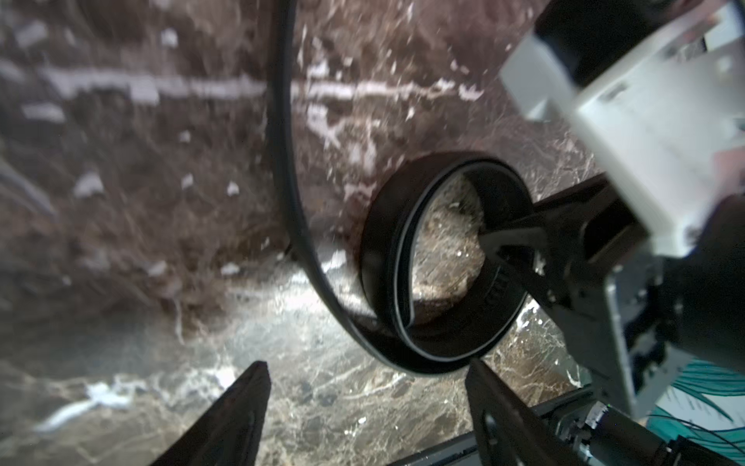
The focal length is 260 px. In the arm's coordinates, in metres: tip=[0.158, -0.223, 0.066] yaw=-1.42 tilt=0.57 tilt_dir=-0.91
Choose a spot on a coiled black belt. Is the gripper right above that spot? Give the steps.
Coiled black belt: at (435, 346)
Where the gripper would land: (320, 312)
Gap right in the image ≈ 0.063 m
Gap up in the image ≈ -0.030 m
Image right, in the arm's axes = (cos(yaw), sin(yaw)) = (cos(-1.42), sin(-1.42)) = (0.150, -0.989)
Image up, in the arm's axes = (-sin(yaw), cos(yaw)) = (0.989, 0.150)
Move = gap right × image right + gap up × image up = 0.063 × (0.150, -0.989) + (-0.030) × (0.989, 0.150) = (-0.020, -0.067) m
New position = tip + move = (0.158, -0.223) + (-0.020, -0.067) = (0.138, -0.290) m
Distance to move = √((-0.020)² + (-0.067)²) = 0.070 m
Lined up (within 0.02 m)? 0.070 ≥ 0.02, so no
